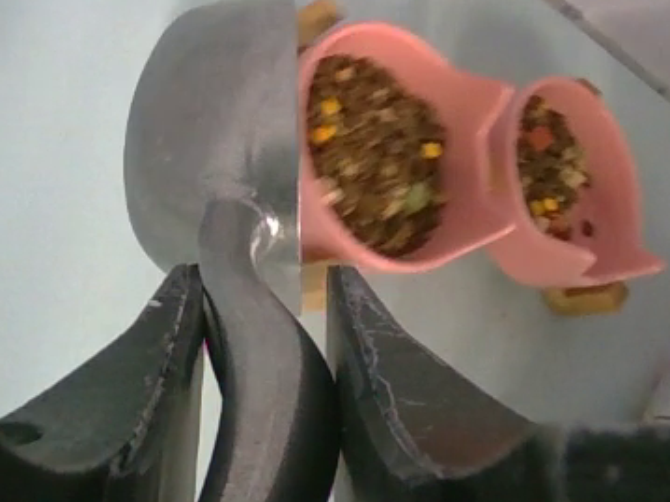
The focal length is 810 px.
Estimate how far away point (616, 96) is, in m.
0.636
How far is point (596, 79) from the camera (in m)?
0.614
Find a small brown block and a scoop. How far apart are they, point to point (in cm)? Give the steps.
Small brown block: pixel (575, 301), depth ≈ 50.5 cm
Scoop: pixel (213, 114), depth ≈ 17.1 cm
Offset across the image ≈ 21.8 cm
Depth offset = 50.5 − 17.1 = 33.4 cm
Straight-line distance = √(offset across the image² + depth offset²) = √(21.8² + 33.4²) = 39.9 cm
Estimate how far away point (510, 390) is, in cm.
48.4
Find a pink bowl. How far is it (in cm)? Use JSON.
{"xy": [465, 96], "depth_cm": 42.8}
